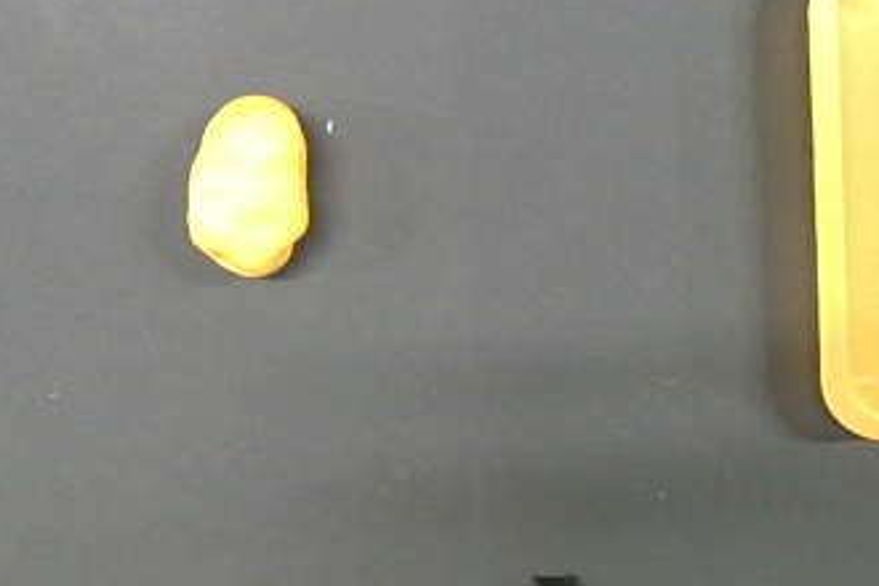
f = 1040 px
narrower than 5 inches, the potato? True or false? True.
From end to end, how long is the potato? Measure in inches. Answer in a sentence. The span of the potato along its longest direction is 3.8 inches.
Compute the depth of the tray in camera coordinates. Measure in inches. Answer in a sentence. In this image, the depth of the tray is roughly 21.7 inches.
